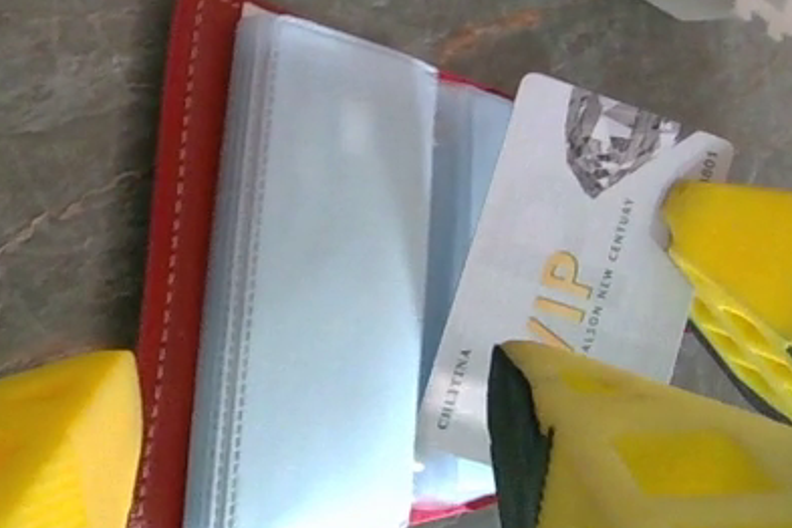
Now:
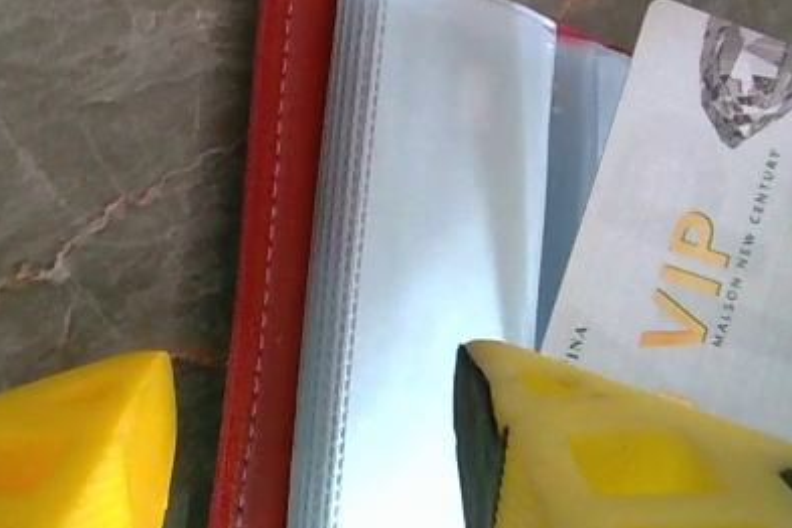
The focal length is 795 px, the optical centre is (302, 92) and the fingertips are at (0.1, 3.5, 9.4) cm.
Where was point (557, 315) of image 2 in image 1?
[445, 340]
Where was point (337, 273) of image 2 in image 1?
[234, 282]
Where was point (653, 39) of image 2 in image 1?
[526, 106]
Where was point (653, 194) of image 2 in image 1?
[527, 238]
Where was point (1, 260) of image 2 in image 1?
out of view
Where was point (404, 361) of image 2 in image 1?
[293, 359]
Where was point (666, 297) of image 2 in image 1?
[538, 323]
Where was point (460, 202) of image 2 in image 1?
[347, 224]
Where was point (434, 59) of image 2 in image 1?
[321, 101]
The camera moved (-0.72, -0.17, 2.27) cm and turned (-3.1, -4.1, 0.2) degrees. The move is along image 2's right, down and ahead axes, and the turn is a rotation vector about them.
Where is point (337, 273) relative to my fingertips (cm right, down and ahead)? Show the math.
Same point in image 1: (234, 282)
Lens distortion: small
Without the rotation = (234, 282) rotated by (3.1, 4.1, -0.2) degrees = (292, 237)
Shift in x = 292 - 337 = -45 px
Pixels from centre = 292 - 302 = -10 px
Depth = (focal length * move right - pixels from centre * move ahead) / shift = (795 * (-0.72) - (-10) * 2.27) / (-45) = (-572.4 - (-22.7)) / (-45) = -549.7 / (-45) = 12.2 cm
Right of the camera = (x - centre x) * depth / focal length = (337 - 302) * 12.2 / 795 = 0.5 cm
Down from the camera = (y - centre y) * depth / focal length = (273 - 92) * 12.2 / 795 = 2.8 cm
Offset = (right, down, depth) - fingertips = (0.5, 2.8, 12.2) - (0.1, 3.5, 9.4) = (0.4, -0.7, 2.8) cm
Is that point where the fingertips would close? no
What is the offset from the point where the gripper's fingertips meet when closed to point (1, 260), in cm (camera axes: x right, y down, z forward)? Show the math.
Same point in image 1: out of view, so can't triangulate
Depth: about 9.4 cm
Right of the camera = (x - centre x) * depth / focal length = (1 - 302) * 9.4 / 795 = -3.6 cm
Down from the camera = (y - centre y) * depth / focal length = (260 - 92) * 9.4 / 795 = 2.0 cm
Offset = (right, down, depth) - fingertips = (-3.6, 2.0, 9.4) - (0.1, 3.5, 9.4) = (-3.7, -1.5, 0.0) cm
Is that point where the fingertips would close? maybe
